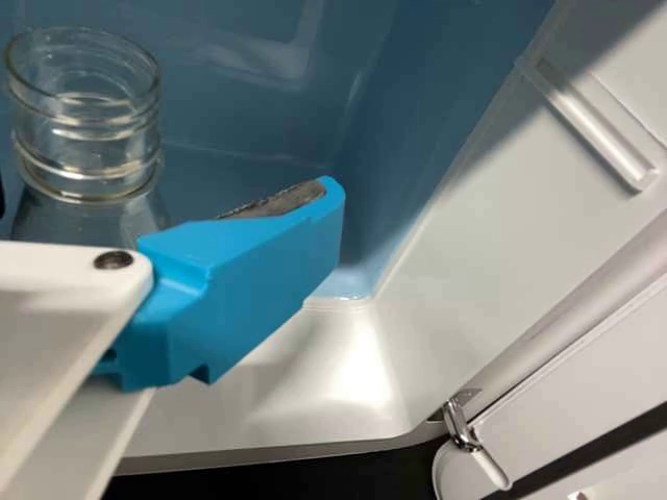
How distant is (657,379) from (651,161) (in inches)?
2.61

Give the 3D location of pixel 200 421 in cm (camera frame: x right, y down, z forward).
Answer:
(-5.8, 7.6, 20.5)

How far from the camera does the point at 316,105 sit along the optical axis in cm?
31.5

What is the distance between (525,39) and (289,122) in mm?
183

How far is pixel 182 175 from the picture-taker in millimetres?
309

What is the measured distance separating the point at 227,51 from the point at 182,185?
0.293 feet

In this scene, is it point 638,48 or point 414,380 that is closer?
point 638,48

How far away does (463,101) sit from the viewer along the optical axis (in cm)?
20.5

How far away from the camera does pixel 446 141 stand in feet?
0.701

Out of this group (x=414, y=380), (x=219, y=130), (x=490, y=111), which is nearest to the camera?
(x=490, y=111)

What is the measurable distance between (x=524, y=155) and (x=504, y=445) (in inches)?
4.70

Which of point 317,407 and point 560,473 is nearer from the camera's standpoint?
point 560,473

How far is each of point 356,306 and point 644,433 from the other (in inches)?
6.12

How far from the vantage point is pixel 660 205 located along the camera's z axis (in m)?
0.121

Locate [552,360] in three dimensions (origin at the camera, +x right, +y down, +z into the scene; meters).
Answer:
(0.082, 0.040, 0.167)

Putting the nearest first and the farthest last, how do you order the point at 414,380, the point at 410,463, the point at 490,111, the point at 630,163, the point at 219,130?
the point at 630,163, the point at 490,111, the point at 414,380, the point at 410,463, the point at 219,130

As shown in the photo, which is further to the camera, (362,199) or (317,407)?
(362,199)

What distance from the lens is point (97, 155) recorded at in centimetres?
11.6

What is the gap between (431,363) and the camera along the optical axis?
214mm

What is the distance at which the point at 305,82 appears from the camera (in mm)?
301

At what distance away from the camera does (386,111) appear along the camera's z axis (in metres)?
0.278

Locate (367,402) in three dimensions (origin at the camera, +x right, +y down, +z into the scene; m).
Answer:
(0.020, 0.079, 0.236)

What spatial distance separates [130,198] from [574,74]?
0.474ft
